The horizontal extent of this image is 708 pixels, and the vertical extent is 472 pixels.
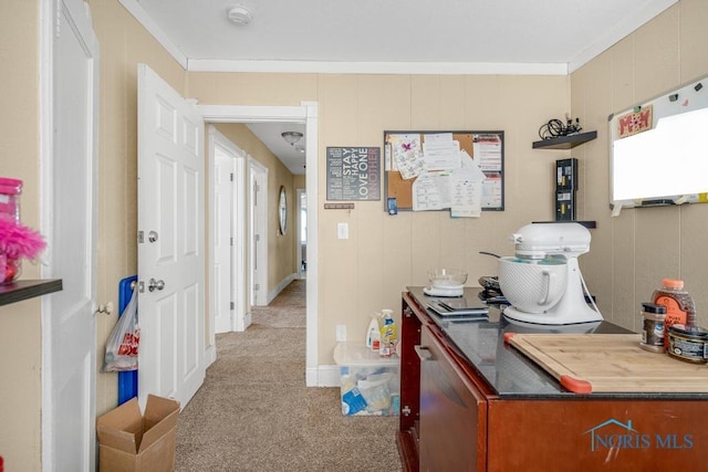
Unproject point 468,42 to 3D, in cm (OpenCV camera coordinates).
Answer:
(77, -130, 229)

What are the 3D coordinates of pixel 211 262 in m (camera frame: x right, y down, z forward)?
(-1.20, 0.22, 2.88)

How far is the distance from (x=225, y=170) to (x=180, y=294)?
77.8 inches

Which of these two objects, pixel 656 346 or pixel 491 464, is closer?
pixel 491 464

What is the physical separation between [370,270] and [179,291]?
1303 millimetres

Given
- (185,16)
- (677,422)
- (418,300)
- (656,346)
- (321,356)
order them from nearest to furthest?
(677,422) < (656,346) < (418,300) < (185,16) < (321,356)

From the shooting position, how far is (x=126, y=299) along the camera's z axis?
1829 millimetres

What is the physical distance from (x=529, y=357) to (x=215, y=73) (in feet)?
8.87

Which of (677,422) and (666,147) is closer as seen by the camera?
(677,422)

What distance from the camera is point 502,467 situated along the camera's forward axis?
67 centimetres

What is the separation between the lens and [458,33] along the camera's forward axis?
7.15 feet

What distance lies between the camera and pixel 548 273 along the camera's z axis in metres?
1.11

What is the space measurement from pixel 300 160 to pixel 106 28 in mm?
4499

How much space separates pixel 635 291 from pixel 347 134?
2.10 metres

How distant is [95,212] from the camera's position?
4.37 feet

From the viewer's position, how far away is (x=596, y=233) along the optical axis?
2.34 metres

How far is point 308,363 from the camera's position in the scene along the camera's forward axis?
102 inches

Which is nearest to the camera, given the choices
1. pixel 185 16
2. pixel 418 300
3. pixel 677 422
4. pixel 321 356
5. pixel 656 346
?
pixel 677 422

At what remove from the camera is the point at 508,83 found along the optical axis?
259 cm

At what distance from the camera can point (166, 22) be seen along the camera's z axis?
82.3 inches

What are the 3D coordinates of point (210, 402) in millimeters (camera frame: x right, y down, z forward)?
(-963, 1123, 2293)

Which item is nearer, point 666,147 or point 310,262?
point 666,147

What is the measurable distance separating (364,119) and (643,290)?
2072 millimetres
